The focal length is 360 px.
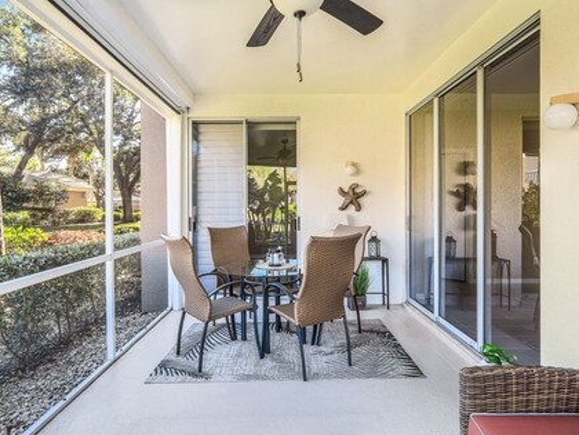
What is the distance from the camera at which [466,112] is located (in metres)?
3.22

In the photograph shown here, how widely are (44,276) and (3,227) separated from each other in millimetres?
375

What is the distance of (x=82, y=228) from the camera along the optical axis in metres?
2.83

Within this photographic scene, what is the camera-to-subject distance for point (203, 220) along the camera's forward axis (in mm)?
4790

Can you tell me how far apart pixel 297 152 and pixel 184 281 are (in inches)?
97.6

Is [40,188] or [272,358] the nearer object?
[40,188]

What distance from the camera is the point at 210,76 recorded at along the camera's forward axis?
3974 mm

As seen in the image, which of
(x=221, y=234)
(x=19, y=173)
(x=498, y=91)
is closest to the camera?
(x=19, y=173)

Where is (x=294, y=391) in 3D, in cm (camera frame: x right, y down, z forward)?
(3, 122, 253)

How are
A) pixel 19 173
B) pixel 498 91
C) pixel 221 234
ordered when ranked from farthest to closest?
pixel 221 234 → pixel 498 91 → pixel 19 173

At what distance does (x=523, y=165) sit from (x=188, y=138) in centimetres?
370

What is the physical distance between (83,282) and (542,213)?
10.9 feet

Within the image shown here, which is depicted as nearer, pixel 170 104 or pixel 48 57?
pixel 48 57

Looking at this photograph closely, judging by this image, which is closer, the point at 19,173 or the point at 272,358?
the point at 19,173

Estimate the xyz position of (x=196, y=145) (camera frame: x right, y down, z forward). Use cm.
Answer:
(-125, -96, 475)

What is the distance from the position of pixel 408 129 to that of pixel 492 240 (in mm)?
2252

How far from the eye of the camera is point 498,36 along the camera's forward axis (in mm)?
2583

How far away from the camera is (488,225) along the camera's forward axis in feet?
9.37

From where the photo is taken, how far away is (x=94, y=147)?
117 inches

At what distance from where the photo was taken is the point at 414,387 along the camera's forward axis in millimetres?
2585

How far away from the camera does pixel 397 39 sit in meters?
3.15

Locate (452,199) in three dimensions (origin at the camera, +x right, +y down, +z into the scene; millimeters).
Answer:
(1599, -179, 3544)

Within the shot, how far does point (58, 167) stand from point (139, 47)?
3.85 feet
